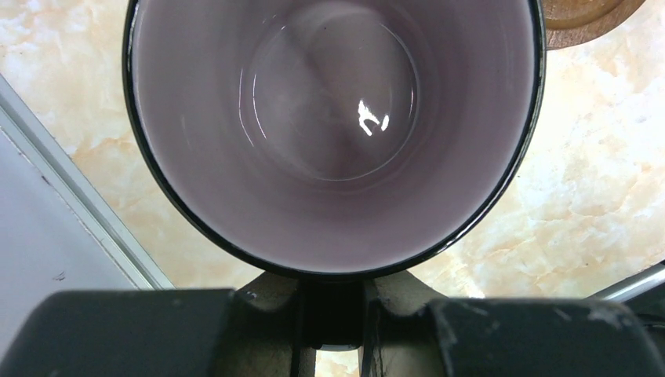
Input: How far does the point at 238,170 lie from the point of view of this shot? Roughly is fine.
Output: 11 cm
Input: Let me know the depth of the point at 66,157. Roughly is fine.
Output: 21 cm
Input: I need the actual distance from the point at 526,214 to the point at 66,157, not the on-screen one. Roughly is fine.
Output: 30 cm
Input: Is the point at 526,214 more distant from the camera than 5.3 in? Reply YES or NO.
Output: YES
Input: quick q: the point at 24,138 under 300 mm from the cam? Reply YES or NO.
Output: YES
